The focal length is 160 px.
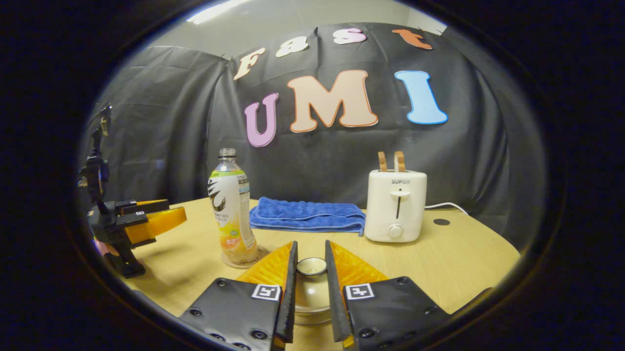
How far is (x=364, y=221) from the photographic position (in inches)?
16.54

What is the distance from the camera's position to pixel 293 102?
0.702m

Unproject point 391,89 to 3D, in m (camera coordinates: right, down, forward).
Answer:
(0.345, -0.451, 0.522)

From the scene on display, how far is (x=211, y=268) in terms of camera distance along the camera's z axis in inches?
7.81

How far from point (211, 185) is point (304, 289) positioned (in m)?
0.214

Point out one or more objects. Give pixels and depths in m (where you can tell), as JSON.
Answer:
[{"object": "round coaster", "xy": [260, 255]}, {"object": "white toaster", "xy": [395, 204], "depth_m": 0.301}]

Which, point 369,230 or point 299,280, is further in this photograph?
point 369,230

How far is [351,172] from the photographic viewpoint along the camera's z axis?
2.181 feet

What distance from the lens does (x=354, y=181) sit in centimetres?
66.7

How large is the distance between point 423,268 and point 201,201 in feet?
3.120

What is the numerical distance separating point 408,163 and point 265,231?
0.589 m

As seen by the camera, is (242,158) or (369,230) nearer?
(369,230)

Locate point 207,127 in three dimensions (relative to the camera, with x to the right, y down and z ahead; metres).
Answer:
(-0.750, -0.413, 0.868)

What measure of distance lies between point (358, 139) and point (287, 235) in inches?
19.91

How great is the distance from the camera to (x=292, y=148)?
755mm

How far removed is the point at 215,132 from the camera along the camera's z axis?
871mm

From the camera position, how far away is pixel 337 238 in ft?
1.201

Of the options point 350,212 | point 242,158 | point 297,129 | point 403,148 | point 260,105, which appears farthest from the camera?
point 242,158
